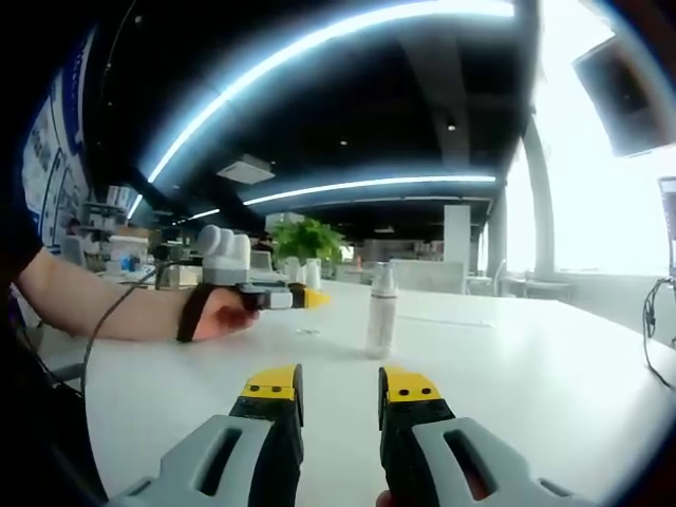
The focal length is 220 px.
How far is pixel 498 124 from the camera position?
204.8 cm

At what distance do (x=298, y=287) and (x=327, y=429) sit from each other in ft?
0.660

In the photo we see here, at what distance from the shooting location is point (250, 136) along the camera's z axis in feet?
9.273

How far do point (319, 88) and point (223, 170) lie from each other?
2651mm

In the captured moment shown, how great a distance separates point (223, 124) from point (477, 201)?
5.242 m

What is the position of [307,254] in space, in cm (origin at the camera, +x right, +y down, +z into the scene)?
(-17.3, -3.4, 97.8)

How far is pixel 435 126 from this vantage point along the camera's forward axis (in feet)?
7.739

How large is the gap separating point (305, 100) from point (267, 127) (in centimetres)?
79.1

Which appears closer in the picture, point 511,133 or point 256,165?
point 511,133

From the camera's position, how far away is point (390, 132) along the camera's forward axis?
2.733m

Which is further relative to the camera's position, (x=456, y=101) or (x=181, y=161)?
(x=181, y=161)

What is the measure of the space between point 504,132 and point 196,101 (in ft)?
13.510

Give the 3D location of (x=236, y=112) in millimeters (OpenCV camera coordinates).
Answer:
(-1493, -2005, 2242)

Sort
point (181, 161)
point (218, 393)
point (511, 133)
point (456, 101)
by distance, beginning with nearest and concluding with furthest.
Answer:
point (218, 393) → point (456, 101) → point (511, 133) → point (181, 161)

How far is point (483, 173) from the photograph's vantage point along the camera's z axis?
10.829 feet

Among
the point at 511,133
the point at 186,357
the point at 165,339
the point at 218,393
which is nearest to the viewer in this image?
the point at 218,393

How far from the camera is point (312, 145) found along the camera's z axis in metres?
3.129

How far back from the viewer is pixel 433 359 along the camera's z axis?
0.274 meters

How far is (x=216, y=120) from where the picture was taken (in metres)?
2.328

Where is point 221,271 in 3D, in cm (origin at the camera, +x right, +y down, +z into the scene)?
(-15.8, 1.3, 25.0)

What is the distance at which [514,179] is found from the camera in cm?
265.2

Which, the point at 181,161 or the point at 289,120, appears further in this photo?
the point at 181,161

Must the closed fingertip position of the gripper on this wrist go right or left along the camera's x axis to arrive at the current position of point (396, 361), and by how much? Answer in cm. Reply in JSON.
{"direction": "right", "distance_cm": 5.4}

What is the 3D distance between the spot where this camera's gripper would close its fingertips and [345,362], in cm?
15.6

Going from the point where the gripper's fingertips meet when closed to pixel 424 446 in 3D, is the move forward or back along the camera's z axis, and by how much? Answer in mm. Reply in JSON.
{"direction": "back", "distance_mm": 82}

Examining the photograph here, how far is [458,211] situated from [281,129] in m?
4.288

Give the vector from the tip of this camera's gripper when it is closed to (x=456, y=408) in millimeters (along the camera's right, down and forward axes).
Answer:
(89, 79, 28)
